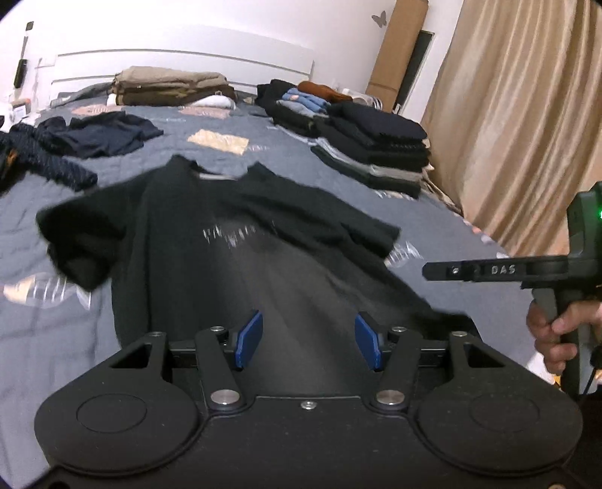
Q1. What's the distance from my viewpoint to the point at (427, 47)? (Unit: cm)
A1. 152.3 cm.

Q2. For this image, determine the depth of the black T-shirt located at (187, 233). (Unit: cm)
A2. 34.0 cm.

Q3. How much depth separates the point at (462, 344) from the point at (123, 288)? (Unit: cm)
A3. 16.2 cm.

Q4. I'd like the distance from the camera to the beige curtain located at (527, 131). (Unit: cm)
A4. 104.0 cm.

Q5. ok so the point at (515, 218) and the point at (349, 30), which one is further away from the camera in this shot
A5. The point at (349, 30).

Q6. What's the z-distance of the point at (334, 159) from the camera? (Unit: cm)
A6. 88.9 cm.

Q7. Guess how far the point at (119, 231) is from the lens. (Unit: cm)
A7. 28.0 cm.

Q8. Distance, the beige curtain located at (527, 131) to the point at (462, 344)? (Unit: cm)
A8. 157.7 cm.

